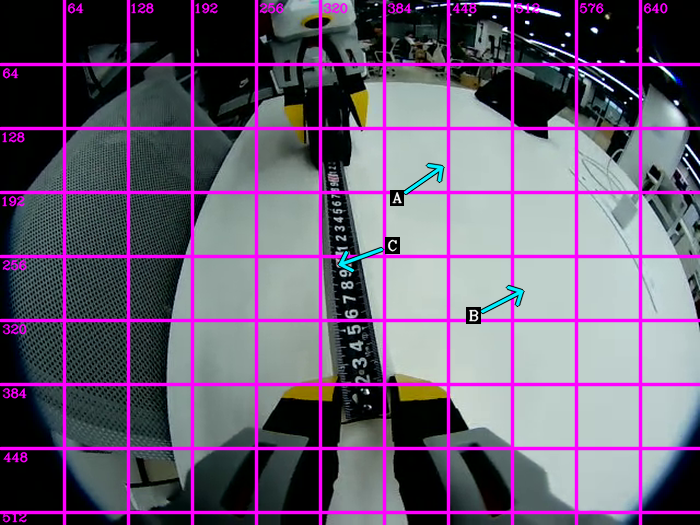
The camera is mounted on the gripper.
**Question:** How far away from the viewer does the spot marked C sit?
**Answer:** The spot marked C sits about 16.1 cm away.

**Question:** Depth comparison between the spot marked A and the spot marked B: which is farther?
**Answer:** My answer is the spot marked A.

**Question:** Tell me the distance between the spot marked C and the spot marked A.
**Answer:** Looks like 17.3 cm.

